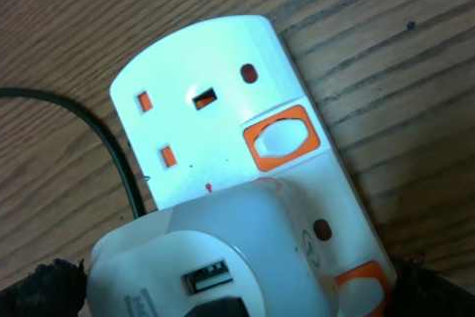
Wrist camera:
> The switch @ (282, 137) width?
0.4 inches
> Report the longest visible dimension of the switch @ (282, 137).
0.7 inches
